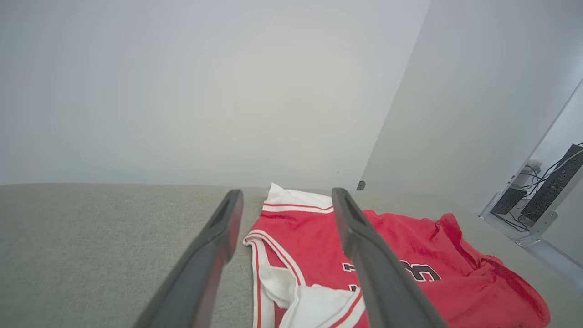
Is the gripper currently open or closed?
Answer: The gripper is open.
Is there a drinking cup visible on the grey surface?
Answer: No, there is no drinking cup visible on the grey surface.
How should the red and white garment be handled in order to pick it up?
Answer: Pinch a raised fold gently.
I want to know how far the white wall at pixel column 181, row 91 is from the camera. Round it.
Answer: 50 cm.
